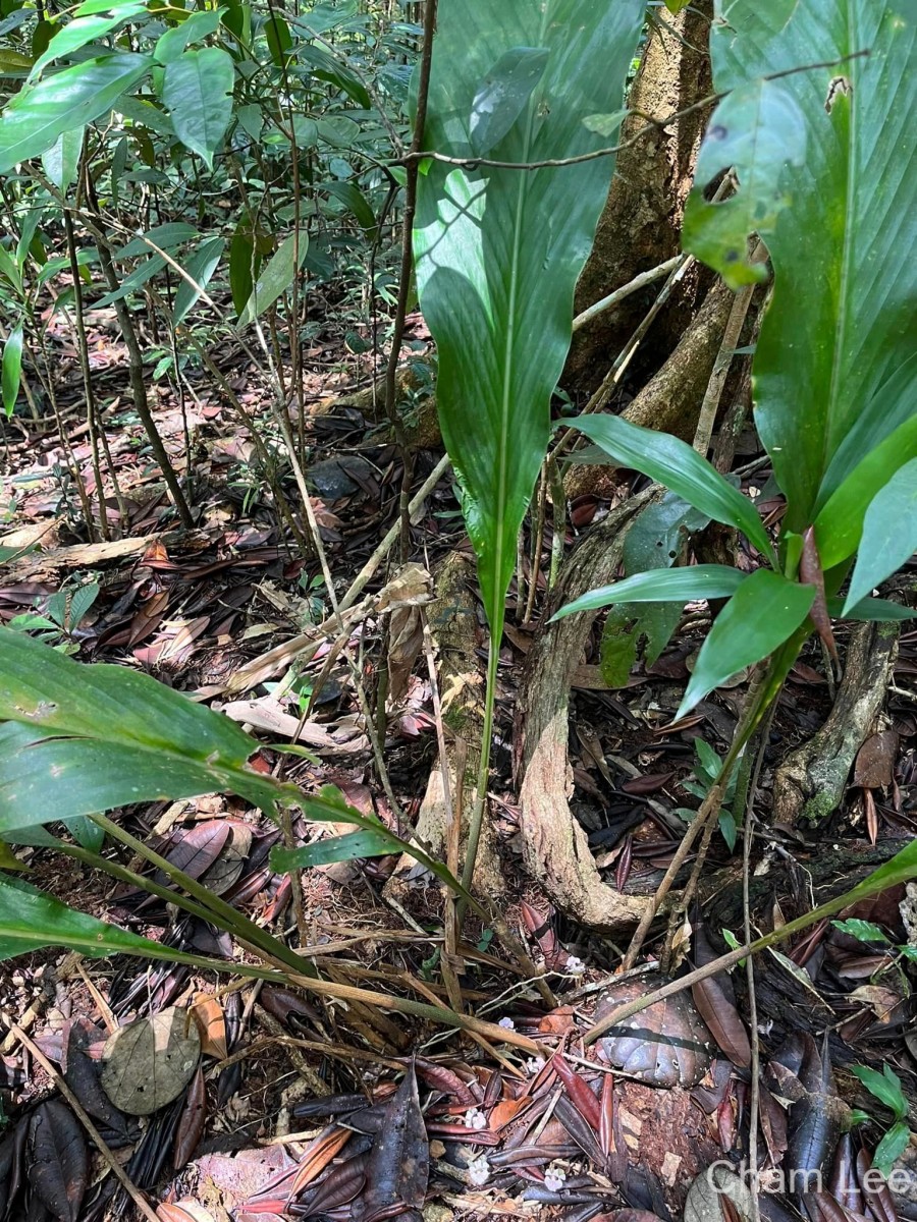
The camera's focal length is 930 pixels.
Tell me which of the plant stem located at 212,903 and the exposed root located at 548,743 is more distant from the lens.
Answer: Probably the exposed root.
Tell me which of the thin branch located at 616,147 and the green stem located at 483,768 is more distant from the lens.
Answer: Probably the green stem.
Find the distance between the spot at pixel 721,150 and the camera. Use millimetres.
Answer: Depth: 397 millimetres.
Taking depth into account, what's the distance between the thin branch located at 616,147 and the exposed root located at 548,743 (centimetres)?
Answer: approx 52.6 centimetres
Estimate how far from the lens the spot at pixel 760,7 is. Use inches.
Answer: 21.9 inches or so.
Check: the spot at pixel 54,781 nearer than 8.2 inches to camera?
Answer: nope
